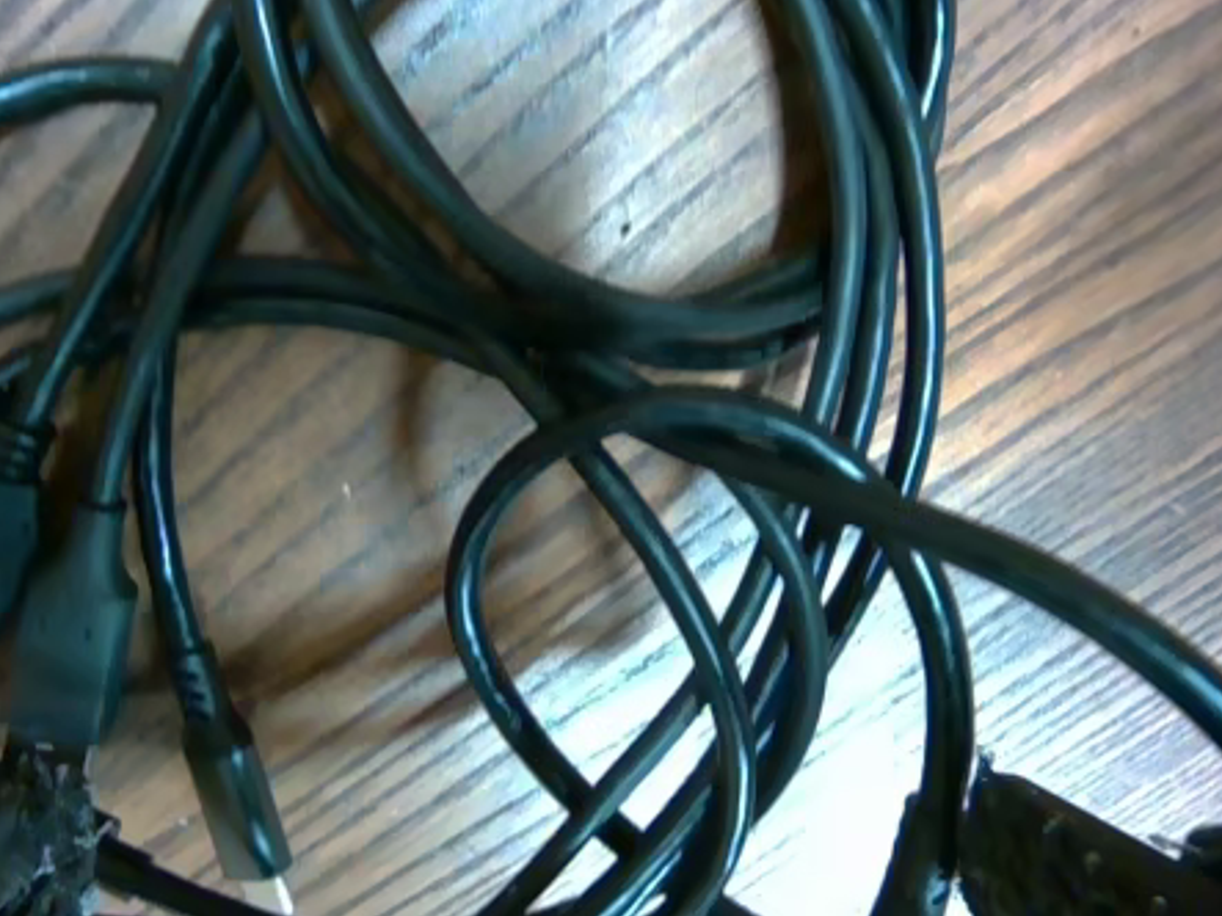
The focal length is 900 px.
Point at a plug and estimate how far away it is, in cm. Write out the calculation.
Location: (78, 611)
Opposite edges: (21, 615), (130, 634)
Span in the image = sqrt((130 - 21)^2 + (634 - 615)^2) = 111 px
Physical span ≈ 1.4 cm
Distance = focal length * physical span / span in the image = 900 * 1.4 / 111 = 11.4 cm
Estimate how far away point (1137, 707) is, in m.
0.17
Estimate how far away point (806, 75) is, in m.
0.12
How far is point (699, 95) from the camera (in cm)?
12.0
